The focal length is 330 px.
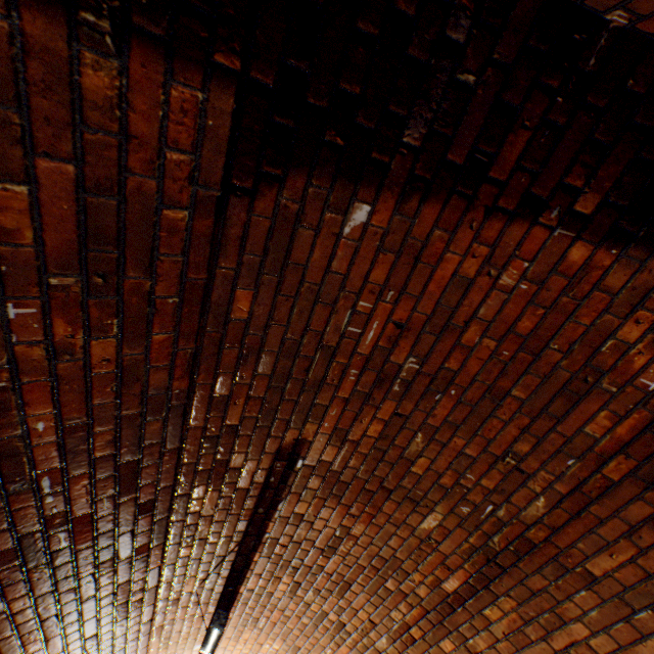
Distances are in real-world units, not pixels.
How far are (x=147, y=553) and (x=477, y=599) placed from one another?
7.30 ft

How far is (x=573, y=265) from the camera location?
139 cm

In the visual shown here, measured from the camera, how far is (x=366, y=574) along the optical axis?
8.80 ft

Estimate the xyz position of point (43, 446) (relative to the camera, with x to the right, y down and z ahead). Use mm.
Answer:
(-1051, 441, 1212)

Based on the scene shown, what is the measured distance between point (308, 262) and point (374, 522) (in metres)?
2.03

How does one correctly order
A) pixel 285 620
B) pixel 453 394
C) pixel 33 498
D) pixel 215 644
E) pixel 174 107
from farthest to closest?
pixel 285 620
pixel 215 644
pixel 453 394
pixel 33 498
pixel 174 107

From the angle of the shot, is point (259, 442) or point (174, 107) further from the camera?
point (259, 442)

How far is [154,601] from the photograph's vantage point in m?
2.53

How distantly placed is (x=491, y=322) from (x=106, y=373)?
1.64m

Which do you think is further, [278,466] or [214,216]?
[278,466]

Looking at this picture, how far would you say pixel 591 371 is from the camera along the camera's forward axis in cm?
153

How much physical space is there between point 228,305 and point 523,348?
1406 mm

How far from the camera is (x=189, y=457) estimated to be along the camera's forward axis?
1876 mm

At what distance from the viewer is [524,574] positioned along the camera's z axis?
202 cm

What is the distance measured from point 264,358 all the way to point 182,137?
39.3 inches

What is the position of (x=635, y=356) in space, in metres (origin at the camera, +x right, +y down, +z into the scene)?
(1.36, 0.13, 1.44)

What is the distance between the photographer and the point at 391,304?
5.11ft

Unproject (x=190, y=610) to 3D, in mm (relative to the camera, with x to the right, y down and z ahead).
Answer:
(-1309, 2722, 3139)

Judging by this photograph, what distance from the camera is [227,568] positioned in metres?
2.81

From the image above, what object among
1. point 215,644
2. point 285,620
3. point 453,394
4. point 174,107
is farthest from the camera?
point 285,620

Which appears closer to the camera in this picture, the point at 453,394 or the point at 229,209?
the point at 229,209

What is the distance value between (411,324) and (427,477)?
3.63 feet

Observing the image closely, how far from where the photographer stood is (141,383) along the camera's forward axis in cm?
129
